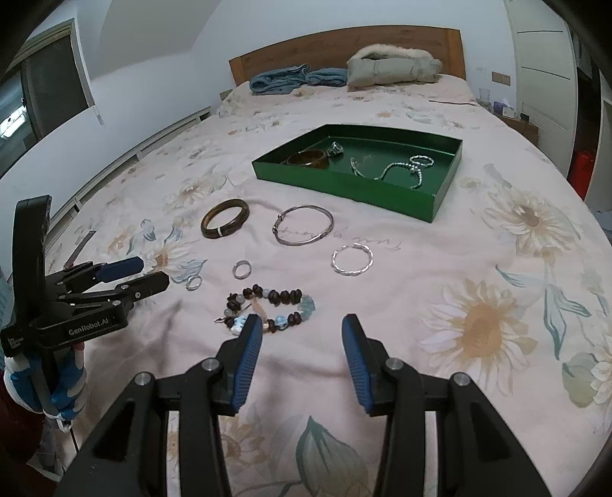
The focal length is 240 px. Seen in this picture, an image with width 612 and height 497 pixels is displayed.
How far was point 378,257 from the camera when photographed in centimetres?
20.7

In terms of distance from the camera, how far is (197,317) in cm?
20.5

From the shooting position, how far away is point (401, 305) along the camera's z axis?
167 millimetres

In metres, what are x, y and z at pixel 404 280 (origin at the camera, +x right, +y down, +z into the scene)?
(0.084, 0.019, 0.182)

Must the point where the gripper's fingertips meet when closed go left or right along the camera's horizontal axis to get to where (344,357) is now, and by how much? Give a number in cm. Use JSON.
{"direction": "right", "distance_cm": 2.8}

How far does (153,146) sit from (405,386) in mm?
2194

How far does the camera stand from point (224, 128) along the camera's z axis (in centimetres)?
96.3

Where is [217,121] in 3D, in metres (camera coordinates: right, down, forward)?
(-0.552, -0.885, 1.267)

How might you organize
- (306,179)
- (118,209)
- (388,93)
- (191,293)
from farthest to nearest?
1. (388,93)
2. (118,209)
3. (306,179)
4. (191,293)

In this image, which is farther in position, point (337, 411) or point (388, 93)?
point (388, 93)

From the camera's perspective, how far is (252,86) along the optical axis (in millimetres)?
1296

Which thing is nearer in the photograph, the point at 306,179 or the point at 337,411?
the point at 337,411

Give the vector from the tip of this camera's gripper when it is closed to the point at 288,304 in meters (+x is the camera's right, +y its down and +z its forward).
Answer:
(-0.013, 0.003, 0.066)

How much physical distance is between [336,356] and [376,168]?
28.4 cm

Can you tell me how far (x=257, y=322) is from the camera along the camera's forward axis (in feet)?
0.365

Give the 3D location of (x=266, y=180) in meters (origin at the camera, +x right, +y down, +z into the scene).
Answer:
(-0.061, -0.129, 0.376)

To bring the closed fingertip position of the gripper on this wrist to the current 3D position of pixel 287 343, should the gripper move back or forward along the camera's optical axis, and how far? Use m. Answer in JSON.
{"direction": "forward", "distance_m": 0.041}

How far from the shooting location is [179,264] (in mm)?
265

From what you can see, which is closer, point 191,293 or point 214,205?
point 191,293

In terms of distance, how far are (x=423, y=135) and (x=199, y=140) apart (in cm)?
94.6

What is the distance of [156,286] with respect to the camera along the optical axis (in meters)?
0.180

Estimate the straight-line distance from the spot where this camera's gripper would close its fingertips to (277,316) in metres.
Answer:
0.063

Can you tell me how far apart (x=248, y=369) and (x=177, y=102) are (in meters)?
2.401

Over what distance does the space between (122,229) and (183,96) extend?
2.033 metres

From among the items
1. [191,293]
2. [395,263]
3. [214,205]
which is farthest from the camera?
[214,205]

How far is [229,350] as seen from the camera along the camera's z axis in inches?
3.40

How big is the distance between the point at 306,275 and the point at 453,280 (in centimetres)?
13.1
